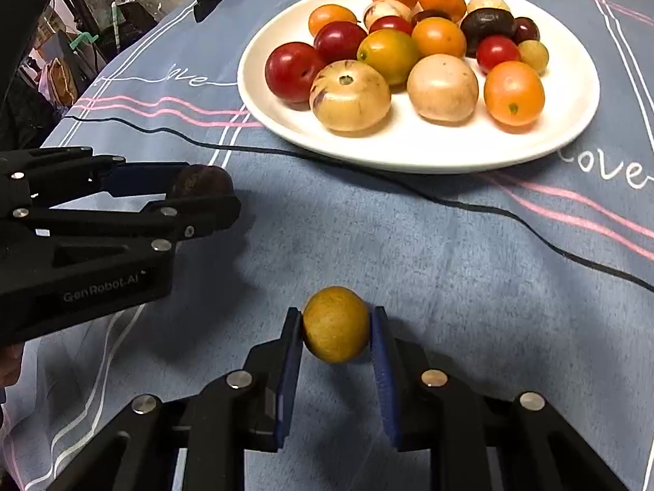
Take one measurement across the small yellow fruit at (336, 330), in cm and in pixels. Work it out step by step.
True size ~ 2.9 cm
Edge pixels: (336, 286), (336, 363)
Size in pixels = 363 - 286 = 77 px
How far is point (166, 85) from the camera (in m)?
0.283
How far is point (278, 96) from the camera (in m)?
0.190
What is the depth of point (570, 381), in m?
0.101
